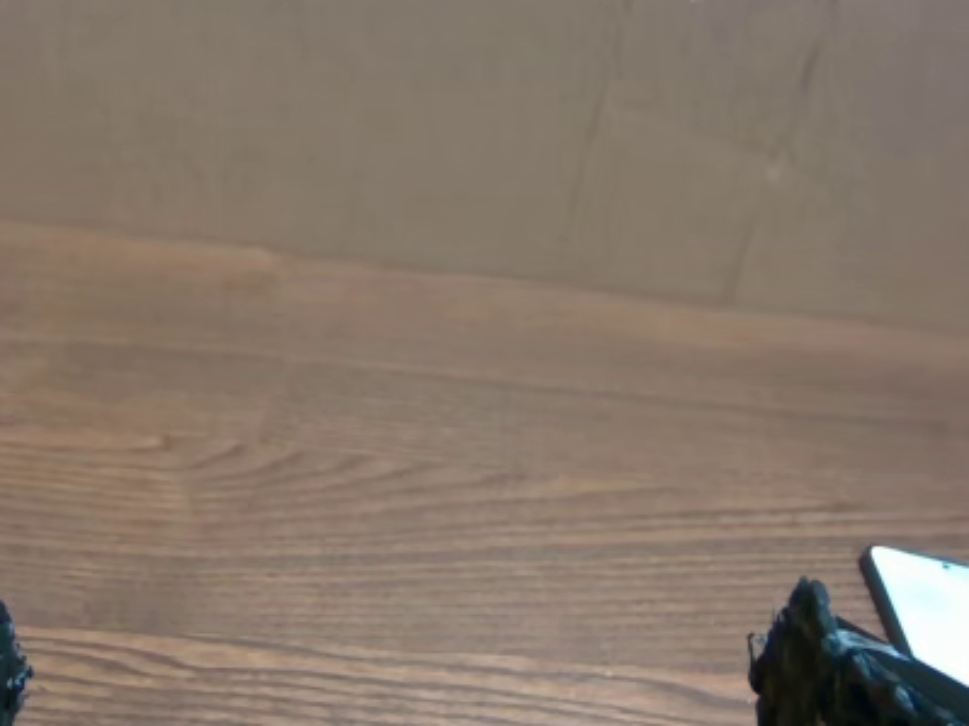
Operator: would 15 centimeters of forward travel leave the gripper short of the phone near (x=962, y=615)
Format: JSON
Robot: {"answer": true}
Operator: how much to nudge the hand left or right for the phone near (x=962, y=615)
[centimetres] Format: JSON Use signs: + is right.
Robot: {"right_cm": 25.1}
